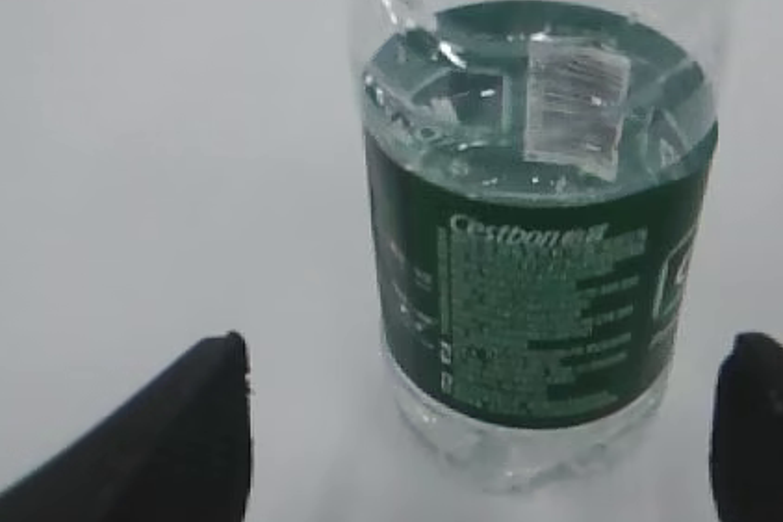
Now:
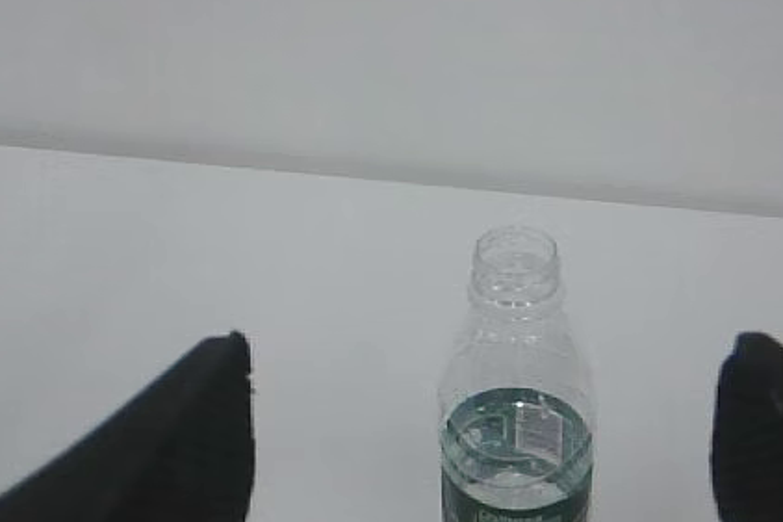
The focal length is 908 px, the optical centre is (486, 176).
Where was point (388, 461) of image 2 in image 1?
[291, 213]
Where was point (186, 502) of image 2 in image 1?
on the gripper
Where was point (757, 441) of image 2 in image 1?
on the gripper
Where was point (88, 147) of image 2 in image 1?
out of view
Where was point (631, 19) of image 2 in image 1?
out of view
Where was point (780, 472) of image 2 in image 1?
on the gripper
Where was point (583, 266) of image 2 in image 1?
out of view
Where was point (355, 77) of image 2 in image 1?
out of view
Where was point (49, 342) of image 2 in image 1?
out of view
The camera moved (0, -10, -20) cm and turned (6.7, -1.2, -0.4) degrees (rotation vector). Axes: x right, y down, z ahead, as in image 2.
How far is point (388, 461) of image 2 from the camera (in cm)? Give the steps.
Match in image 1: (291, 213)
Lens distortion: small
Corrected for the turn = (291, 213) rotated by (-6.7, 1.2, 0.4) degrees = (308, 319)
Parallax in y = 319 - 461 = -142 px
Pixels from centre = 319 - 176 = 143 px
Depth = (focal length × move down - pixels from centre × move ahead) / parallax = (908 × (-10) - 143 × (-20)) / (-142) = (-9080 - (-2860)) / (-142) = -6220 / (-142) = 43.8 cm
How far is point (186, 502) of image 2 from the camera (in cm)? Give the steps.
Match in image 1: it moves with the camera, so can't triangulate
Depth by eye ≈ 9.3 cm
